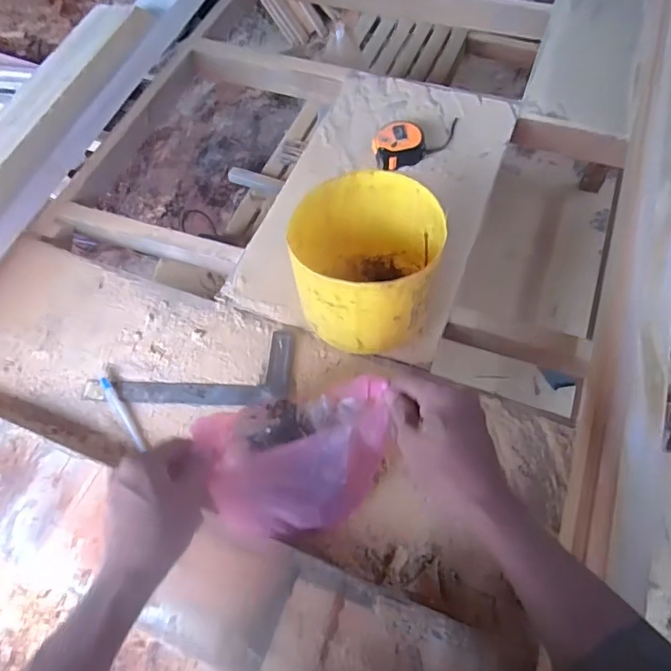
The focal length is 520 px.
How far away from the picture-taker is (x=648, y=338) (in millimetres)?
504

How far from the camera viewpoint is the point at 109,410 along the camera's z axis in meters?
0.622

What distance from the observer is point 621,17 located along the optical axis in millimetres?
1022

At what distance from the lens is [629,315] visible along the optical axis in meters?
0.561

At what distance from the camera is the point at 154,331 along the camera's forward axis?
675 mm

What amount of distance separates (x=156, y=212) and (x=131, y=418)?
56.56 inches

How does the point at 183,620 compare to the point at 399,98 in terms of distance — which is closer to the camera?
the point at 183,620

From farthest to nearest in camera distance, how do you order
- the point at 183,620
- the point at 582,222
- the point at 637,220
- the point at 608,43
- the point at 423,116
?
the point at 582,222, the point at 608,43, the point at 423,116, the point at 637,220, the point at 183,620

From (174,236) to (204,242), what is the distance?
46 mm

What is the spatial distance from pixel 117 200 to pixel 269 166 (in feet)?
2.898

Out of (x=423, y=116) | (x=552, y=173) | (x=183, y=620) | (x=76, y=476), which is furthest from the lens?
(x=552, y=173)

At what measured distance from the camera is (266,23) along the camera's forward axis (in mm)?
2368

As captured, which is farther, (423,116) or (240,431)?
(423,116)

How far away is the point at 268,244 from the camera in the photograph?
2.437ft

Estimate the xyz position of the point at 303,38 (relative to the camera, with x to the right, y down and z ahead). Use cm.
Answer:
(-14.3, -131.4, 230.9)

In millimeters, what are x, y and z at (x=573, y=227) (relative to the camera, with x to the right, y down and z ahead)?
(780, -354, 1705)

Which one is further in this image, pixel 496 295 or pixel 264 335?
pixel 496 295

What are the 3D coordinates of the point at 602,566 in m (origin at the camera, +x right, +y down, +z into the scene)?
(0.223, 0.193, 0.435)

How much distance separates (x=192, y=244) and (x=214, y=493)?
406 mm

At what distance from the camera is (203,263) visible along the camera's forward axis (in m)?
0.762

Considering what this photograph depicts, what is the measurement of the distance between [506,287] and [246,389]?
1341mm

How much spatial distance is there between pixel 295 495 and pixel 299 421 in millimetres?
71

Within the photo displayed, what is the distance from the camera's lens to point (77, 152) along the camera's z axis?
79.2 cm
